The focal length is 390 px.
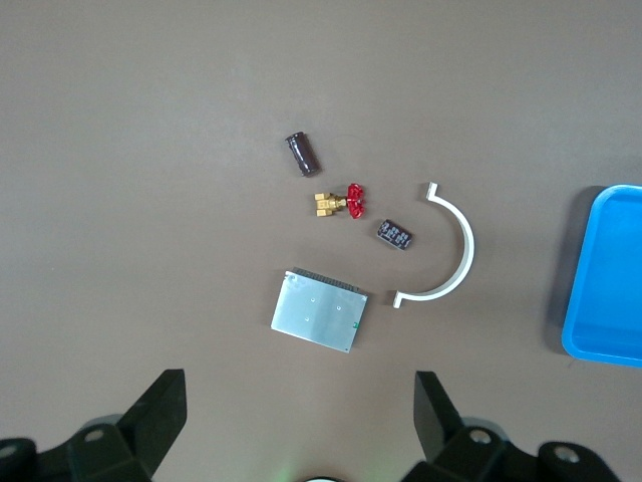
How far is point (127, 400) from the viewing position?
27.65 inches

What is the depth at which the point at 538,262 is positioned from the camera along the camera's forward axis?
59.2 cm

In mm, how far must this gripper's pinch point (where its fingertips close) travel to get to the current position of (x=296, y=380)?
529

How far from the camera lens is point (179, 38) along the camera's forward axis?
0.586 meters

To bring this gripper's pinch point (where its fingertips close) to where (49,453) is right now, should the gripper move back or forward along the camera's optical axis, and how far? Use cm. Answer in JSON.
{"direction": "back", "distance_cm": 5.9}

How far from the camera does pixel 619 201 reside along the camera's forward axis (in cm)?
56.4

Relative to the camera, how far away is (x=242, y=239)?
0.632m

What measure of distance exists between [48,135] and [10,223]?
172mm

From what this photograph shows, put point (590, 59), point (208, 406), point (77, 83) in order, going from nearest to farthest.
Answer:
point (590, 59)
point (77, 83)
point (208, 406)

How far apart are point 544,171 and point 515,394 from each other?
0.358 metres

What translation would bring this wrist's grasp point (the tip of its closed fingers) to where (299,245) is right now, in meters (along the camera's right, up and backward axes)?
(-0.029, 0.062, -0.460)

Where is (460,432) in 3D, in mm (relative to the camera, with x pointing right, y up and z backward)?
(38, -51, -106)

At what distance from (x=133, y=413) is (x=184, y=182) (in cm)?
55.5

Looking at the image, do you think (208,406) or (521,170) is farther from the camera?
(208,406)

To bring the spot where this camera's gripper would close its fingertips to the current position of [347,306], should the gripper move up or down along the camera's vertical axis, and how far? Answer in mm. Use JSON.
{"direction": "down", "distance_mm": 32}

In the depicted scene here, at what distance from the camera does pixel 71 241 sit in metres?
0.660

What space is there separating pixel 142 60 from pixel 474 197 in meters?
0.551

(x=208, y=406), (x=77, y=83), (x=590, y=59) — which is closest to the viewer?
(x=590, y=59)

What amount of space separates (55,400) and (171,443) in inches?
30.08

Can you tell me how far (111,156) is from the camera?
628 millimetres

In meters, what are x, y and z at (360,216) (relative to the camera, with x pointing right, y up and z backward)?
(0.057, 0.045, -0.607)

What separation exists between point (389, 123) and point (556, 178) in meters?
0.259

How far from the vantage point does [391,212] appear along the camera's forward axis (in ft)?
1.972

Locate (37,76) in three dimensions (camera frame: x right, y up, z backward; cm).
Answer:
(-45.8, 26.9, -61.7)

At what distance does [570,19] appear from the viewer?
1.747ft
